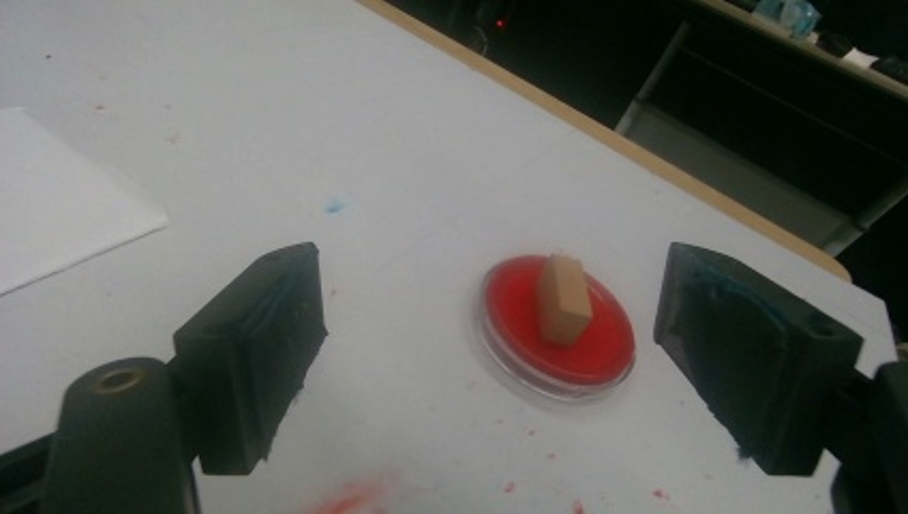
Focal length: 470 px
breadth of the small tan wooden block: 0.02 metres.
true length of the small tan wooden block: 0.04 metres.
